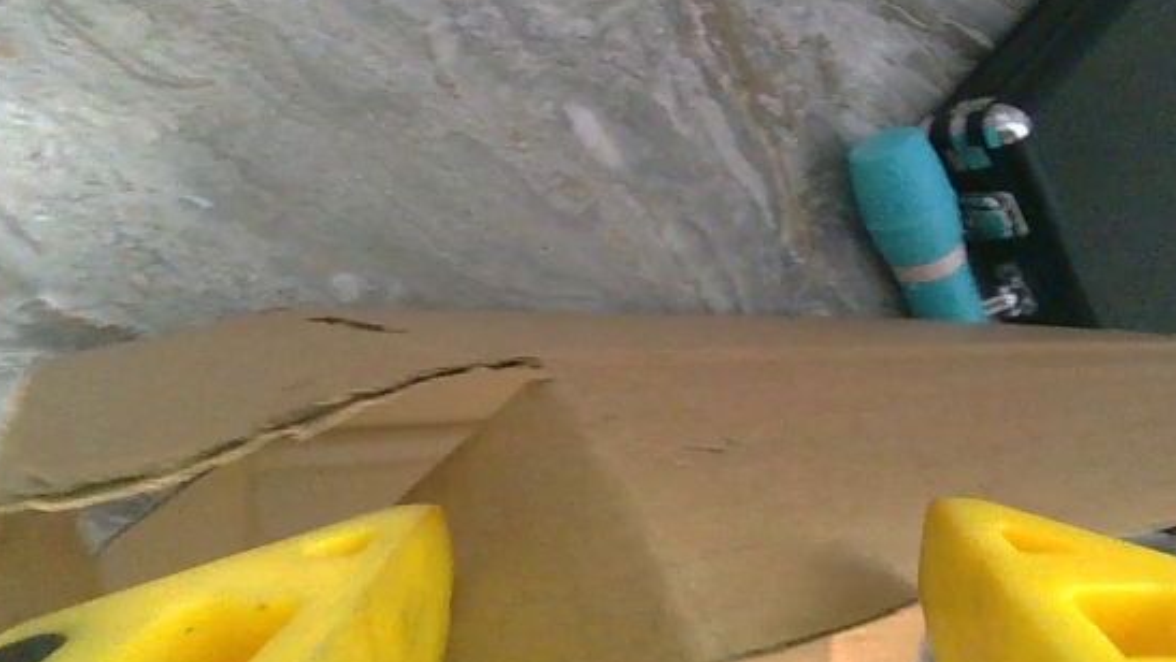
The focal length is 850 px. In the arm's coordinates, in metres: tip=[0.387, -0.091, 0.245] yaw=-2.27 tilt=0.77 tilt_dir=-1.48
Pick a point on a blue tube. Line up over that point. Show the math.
Blue tube: pixel (906, 198)
Spot straight below the gripper: (682, 548)
Gap right in the picture ~ 0.258 m
Gap up in the picture ~ 0.073 m
Picture right, in the arm's axes = (cos(yaw), sin(yaw)) = (cos(-2.27), sin(-2.27)) = (-0.644, -0.765)
Picture up, in the arm's axes = (-sin(yaw), cos(yaw)) = (0.765, -0.644)
Move = gap right * picture right + gap up * picture up = 0.258 * (-0.644, -0.765) + 0.073 * (0.765, -0.644) = (-0.110, -0.244) m
Goal = tip + move = (0.387, -0.091) + (-0.110, -0.244) = (0.277, -0.335) m
Distance to move = sqrt((-0.110)**2 + (-0.244)**2) = 0.268 m
Lined up before moving (within 0.02 m)? 0.268 >= 0.02, so no
